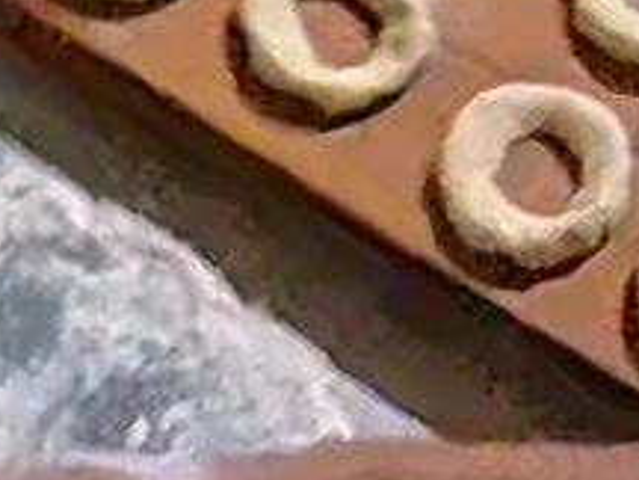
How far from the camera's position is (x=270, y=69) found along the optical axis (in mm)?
639

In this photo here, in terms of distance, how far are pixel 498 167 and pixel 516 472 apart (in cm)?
17.9

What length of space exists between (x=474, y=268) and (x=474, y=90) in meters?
0.063

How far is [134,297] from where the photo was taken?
64.7cm

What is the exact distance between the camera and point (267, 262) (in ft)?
2.124

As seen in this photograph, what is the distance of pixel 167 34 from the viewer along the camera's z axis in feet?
2.124

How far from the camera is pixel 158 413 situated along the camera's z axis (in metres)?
0.627

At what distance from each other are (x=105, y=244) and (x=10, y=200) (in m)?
0.039

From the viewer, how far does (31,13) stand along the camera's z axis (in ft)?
2.171

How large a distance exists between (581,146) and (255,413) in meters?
0.139

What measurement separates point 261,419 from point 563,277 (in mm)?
111

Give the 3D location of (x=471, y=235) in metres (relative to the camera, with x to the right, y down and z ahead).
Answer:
(0.049, -0.002, 0.608)

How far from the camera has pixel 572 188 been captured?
61.3cm

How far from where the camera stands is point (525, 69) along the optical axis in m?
0.640

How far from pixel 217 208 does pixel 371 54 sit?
76mm

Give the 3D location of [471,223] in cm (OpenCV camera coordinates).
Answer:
(4.9, -0.5, 60.8)

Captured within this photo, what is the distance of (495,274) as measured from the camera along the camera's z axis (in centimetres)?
60.8

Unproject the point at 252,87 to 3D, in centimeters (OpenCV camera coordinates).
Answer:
(-2.3, -5.2, 63.7)
